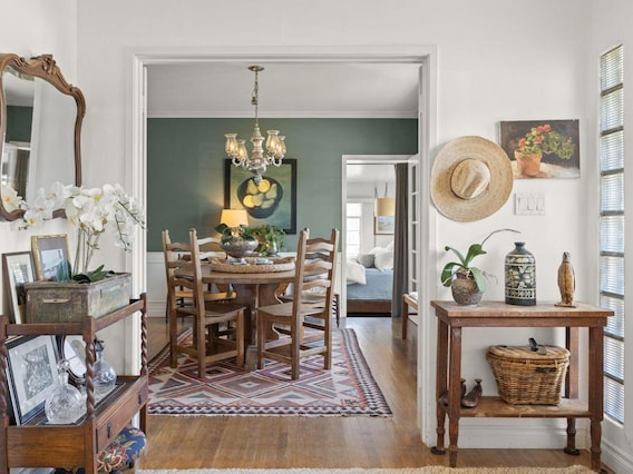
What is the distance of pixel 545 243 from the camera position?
109 inches

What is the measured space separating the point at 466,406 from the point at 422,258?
0.76 m

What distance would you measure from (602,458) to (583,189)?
4.45ft

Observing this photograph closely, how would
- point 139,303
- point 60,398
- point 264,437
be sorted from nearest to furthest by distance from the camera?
point 60,398 < point 139,303 < point 264,437

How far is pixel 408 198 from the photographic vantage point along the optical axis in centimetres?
650

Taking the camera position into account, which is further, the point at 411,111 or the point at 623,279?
the point at 411,111

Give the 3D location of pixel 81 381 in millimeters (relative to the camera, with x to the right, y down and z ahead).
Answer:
(-1006, 619, 2215)

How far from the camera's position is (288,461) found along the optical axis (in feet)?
8.36

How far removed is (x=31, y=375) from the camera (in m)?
2.00

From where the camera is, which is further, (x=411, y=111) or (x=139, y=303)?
(x=411, y=111)

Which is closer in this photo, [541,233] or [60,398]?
[60,398]

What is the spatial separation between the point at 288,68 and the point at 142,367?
3216mm

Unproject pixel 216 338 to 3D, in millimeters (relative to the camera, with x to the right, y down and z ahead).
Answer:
(-836, 854, 4356)

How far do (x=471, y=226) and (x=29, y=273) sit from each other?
209 cm

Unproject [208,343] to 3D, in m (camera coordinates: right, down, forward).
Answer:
(-0.91, 0.90, 4.42)

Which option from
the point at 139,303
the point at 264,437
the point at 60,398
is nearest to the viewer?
the point at 60,398

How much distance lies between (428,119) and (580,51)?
2.84 feet

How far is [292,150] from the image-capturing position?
6491 mm

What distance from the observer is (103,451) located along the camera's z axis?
1.94m

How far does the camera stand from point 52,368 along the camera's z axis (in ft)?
7.00

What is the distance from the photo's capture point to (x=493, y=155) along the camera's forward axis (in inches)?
107

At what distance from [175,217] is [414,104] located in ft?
10.5

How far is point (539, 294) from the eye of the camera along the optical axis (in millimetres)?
2763
